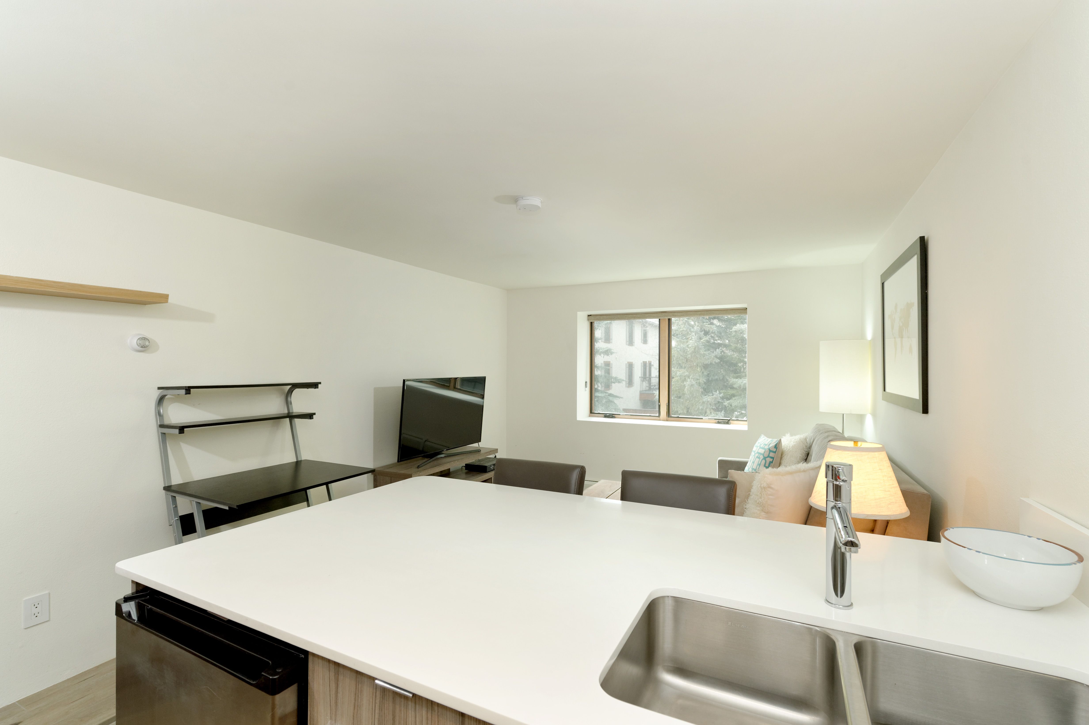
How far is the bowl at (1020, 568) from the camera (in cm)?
95.5
